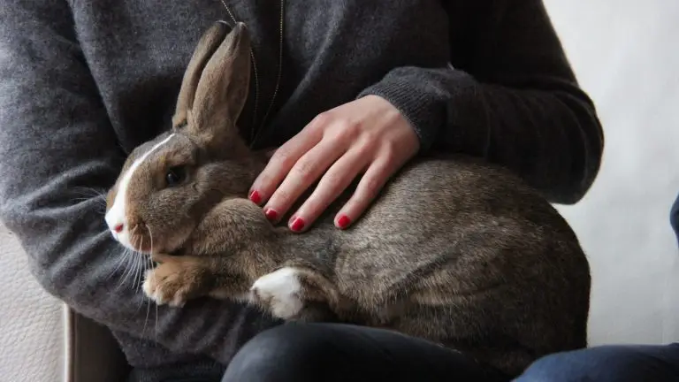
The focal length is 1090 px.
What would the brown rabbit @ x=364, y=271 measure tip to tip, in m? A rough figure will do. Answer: around 0.41 m
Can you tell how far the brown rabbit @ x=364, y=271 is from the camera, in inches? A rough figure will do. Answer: around 36 in
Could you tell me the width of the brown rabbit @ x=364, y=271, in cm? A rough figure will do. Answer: around 15 cm
